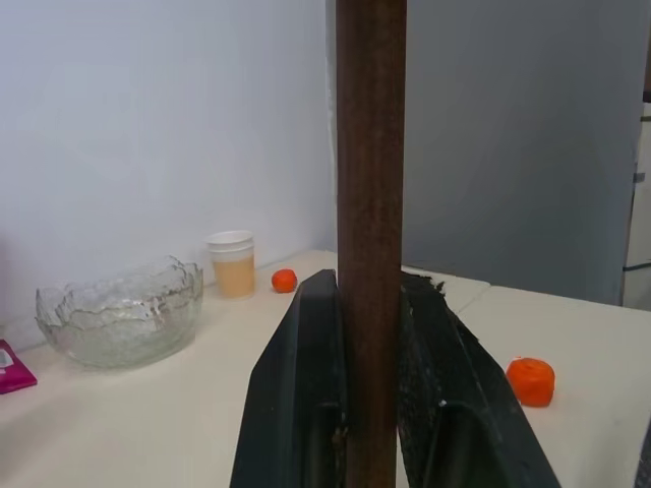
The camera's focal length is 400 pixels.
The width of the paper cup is 0.061 m.
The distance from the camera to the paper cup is 0.611 m.
